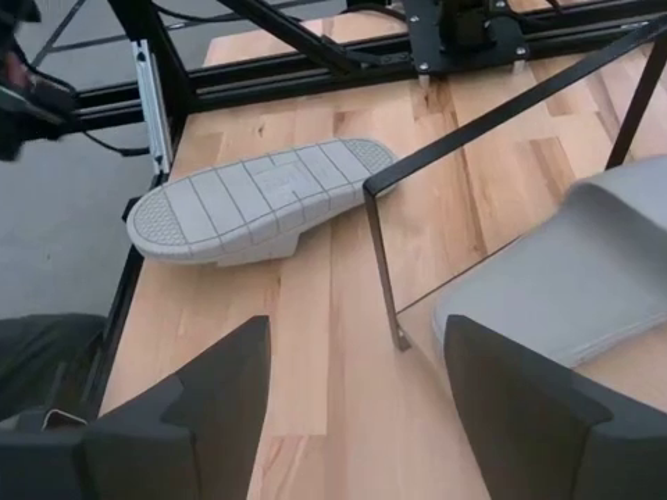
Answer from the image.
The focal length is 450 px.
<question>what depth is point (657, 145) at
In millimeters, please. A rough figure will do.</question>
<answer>Roughly 426 mm.</answer>
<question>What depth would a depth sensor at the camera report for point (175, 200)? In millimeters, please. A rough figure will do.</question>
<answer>Roughly 394 mm from the viewpoint.</answer>
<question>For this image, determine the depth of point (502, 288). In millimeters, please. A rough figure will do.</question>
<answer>It's about 287 mm away.</answer>
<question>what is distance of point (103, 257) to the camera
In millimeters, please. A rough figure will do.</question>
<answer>Point (103, 257) sits about 1647 mm away.</answer>
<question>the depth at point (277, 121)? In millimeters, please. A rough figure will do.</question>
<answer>The depth is 551 mm.</answer>
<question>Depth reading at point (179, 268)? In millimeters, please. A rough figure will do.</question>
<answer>It's about 443 mm away.</answer>
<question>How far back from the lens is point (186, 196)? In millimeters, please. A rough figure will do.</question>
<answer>It's 395 mm away.</answer>
